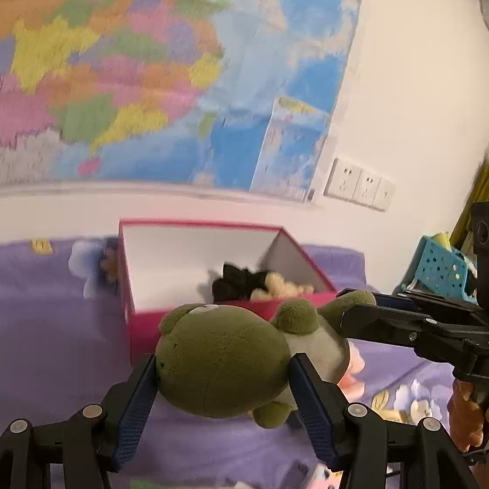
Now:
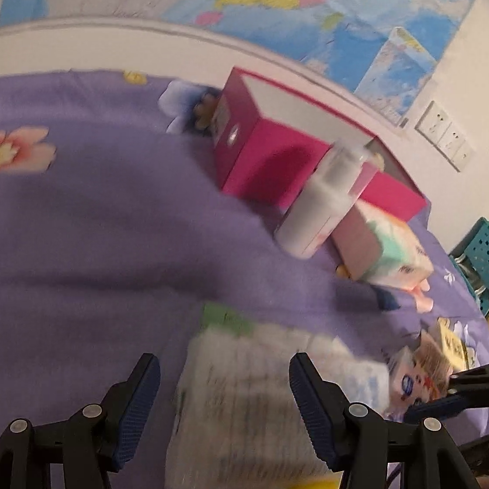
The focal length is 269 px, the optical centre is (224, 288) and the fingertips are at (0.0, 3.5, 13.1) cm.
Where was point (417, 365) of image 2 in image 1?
[331, 475]
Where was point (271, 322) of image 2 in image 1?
[178, 484]
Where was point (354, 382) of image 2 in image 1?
out of view
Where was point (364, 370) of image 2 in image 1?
out of view
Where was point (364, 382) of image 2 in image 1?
out of view
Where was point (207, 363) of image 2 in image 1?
out of view
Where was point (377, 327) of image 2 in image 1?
[285, 455]
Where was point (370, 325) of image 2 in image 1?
[278, 455]
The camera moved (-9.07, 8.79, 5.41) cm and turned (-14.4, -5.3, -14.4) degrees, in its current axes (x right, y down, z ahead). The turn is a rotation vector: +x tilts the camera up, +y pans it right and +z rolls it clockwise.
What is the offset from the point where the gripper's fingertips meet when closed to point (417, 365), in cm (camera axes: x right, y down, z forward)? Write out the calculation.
In image 1: (331, 475)
Lens distortion: too large to triangulate
Depth by eye ≈ 18.6 cm
Right of the camera ≈ 17.2 cm
Down from the camera ≈ 6.9 cm
From the fingertips = (right, down, depth) - fingertips = (17.2, 6.9, 18.6) - (0.0, 3.5, 13.1) = (17.2, 3.4, 5.5) cm
Between the fingers? no
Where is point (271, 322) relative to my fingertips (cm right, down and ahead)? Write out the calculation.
In image 1: (178, 484)
Lens distortion: too large to triangulate
Depth by eye ≈ 19.1 cm
Right of the camera = (x - centre x) * depth / focal length = (271 - 224) * 19.1 / 269 = 3.3 cm
Down from the camera = (y - centre y) * depth / focal length = (322 - 288) * 19.1 / 269 = 2.4 cm
From the fingertips = (right, down, depth) - fingertips = (3.3, 2.4, 19.1) - (0.0, 3.5, 13.1) = (3.3, -1.1, 6.0) cm
Between the fingers? no
